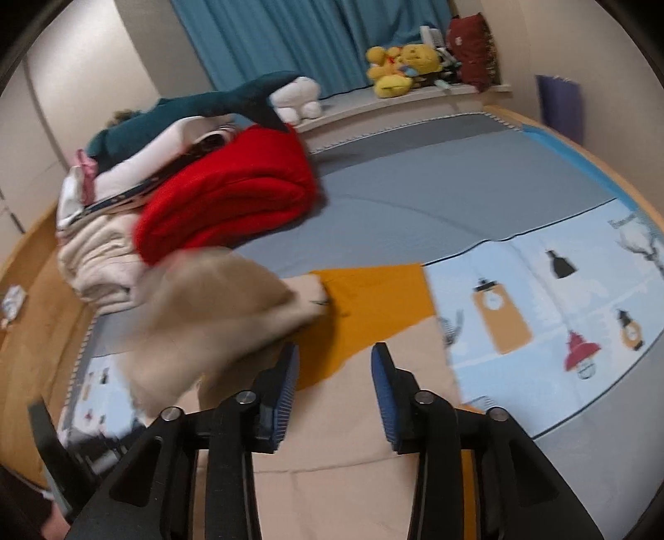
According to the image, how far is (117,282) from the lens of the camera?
0.621 m

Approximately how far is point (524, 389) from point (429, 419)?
28.6cm

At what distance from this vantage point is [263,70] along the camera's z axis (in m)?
1.151

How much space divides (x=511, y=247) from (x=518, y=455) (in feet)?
1.425

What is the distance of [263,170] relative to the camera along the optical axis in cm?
52.8

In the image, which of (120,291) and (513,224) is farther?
(120,291)

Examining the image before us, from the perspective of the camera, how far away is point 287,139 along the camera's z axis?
669mm

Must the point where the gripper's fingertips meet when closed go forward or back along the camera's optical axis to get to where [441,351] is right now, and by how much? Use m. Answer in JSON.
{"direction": "forward", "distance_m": 0.176}

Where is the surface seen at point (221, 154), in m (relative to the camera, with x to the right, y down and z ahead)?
(-0.279, -0.318, 0.546)

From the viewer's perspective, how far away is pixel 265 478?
260 mm

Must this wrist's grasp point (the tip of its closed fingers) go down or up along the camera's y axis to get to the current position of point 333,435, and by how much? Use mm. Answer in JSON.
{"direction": "down", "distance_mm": 158}

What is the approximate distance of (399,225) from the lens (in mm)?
510

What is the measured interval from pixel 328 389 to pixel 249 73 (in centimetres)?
174.5

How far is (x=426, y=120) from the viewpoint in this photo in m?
0.864

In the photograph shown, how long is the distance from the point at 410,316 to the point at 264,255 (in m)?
0.393

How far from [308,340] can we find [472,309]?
25.2 cm

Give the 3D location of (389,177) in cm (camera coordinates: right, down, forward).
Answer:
(15.7, -28.4, 65.1)

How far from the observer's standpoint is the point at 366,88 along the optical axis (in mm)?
1194

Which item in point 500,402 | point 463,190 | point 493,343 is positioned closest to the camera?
point 500,402

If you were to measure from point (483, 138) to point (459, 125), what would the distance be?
0.160 m

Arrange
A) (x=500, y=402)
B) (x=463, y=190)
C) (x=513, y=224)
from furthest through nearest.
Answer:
(x=463, y=190), (x=513, y=224), (x=500, y=402)

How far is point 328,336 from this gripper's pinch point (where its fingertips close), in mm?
252

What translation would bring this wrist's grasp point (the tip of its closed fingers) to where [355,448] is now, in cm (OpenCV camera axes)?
(2.7, 16.5, 13.2)

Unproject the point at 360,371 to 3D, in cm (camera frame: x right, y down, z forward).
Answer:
(3.7, 12.3, 33.1)

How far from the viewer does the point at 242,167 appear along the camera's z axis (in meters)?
0.513

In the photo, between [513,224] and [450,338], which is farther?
[513,224]

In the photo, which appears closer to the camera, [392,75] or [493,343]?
[493,343]
